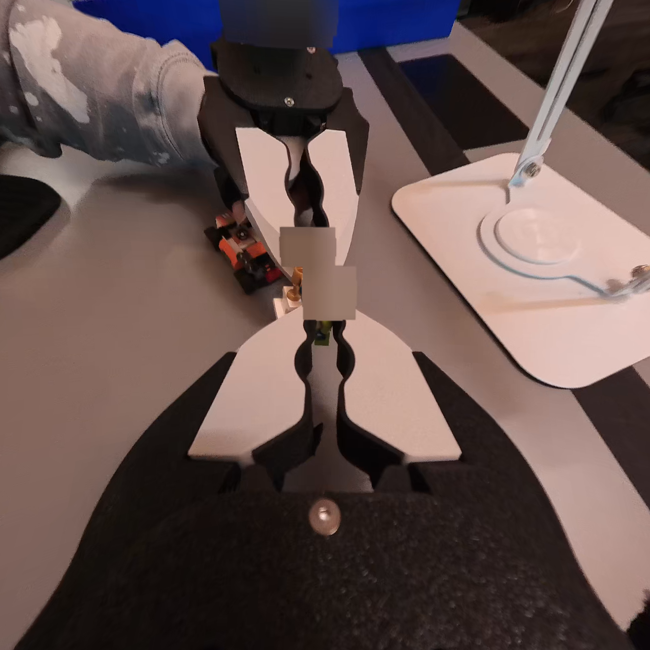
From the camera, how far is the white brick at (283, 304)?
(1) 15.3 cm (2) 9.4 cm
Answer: (1) 15.3 cm
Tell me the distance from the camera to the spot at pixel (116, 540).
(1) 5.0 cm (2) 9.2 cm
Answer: (1) 5.0 cm
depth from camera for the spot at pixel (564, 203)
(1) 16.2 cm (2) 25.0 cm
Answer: (2) 25.0 cm
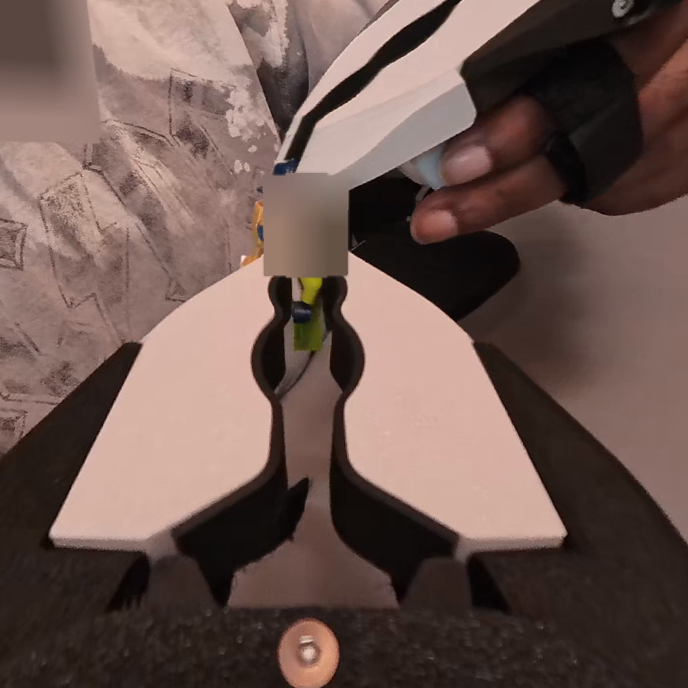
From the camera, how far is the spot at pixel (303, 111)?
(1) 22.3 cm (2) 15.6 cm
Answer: (2) 15.6 cm
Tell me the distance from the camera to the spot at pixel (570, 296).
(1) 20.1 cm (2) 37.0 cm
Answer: (2) 37.0 cm
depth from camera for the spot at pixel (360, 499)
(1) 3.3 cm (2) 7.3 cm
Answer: (2) 7.3 cm
